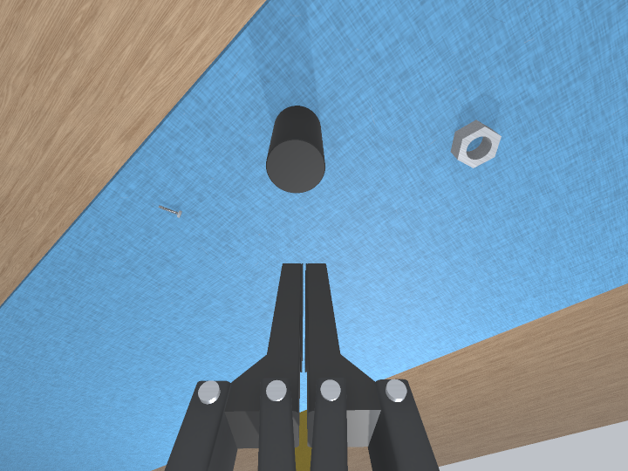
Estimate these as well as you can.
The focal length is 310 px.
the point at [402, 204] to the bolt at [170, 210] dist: 23 cm.
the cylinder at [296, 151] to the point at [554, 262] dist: 36 cm.
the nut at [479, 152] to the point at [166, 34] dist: 112 cm.
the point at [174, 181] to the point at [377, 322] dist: 32 cm.
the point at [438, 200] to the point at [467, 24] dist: 15 cm.
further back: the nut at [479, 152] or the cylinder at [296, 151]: The nut.
